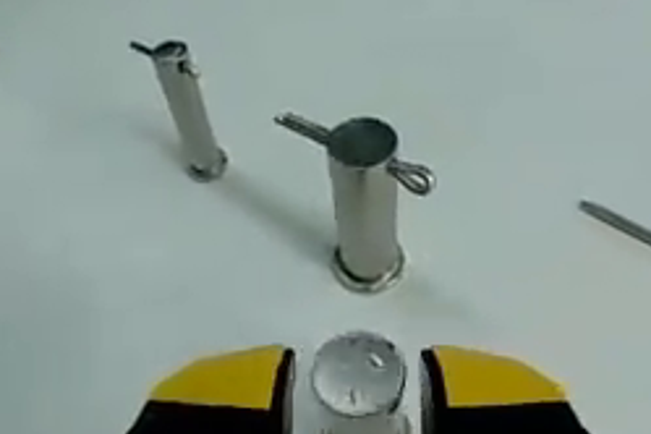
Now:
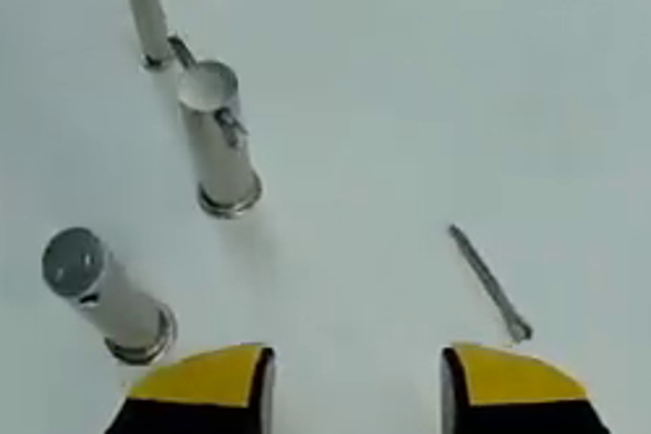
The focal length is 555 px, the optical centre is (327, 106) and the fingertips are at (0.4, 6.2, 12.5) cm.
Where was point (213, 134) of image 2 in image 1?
[379, 193]
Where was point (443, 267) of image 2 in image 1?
[589, 238]
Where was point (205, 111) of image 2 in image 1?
[373, 168]
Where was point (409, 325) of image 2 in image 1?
[602, 302]
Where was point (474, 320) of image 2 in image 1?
[635, 271]
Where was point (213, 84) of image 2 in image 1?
[374, 140]
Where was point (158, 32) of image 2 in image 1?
[202, 136]
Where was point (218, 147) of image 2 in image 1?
[383, 203]
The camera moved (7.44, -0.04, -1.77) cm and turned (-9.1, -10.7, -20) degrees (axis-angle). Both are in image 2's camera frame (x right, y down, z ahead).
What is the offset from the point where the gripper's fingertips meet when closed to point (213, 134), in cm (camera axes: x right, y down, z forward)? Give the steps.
Match in image 1: (379, 193)
Lens distortion: small
With the camera's turn undone = (379, 193) rotated by (9.1, 10.7, 20) degrees = (465, 138)
Disparity in x = 465 - 213 = 252 px
Pixels from centre = 465 - 327 = 138 px
Depth = (focal length × move right - pixels from centre × move ahead) / disparity = (555 × 7.44 - 138 × (-1.77)) / 252 = (4129.2 - (-244.26)) / 252 = 4373.46 / 252 = 17.4 cm
Right of the camera = (x - centre x) × depth / focal length = (213 - 327) × 17.4 / 555 = -3.6 cm
Down from the camera = (y - centre y) × depth / focal length = (134 - 106) × 17.4 / 555 = 0.9 cm
From the fingertips = (right, down, depth) - fingertips = (-3.6, 0.9, 17.4) - (0.4, 6.2, 12.5) = (-4.0, -5.3, 4.9) cm
Would the fingertips close on that exact spot? no
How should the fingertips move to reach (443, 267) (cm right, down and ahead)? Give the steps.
Match in image 1: (589, 238)
Lens distortion: too large to triangulate
Depth ≈ 19.7 cm
Right of the camera ≈ 4.3 cm
Down from the camera ≈ 6.0 cm
From the fingertips = (right, down, depth) - fingertips = (4.3, 6.0, 19.7) - (0.4, 6.2, 12.5) = (3.9, -0.2, 7.2) cm
Would the fingertips close on that exact spot? no
